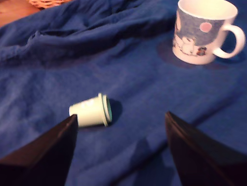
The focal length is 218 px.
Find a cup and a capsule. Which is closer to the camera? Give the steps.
Cup: at (202, 27), depth ≈ 30.0 cm
Capsule: at (91, 110), depth ≈ 23.5 cm
Comparison: 23.5 < 30.0
Closer to the camera: capsule
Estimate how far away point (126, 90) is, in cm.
29.0
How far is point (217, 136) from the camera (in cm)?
24.0
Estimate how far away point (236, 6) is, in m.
0.441
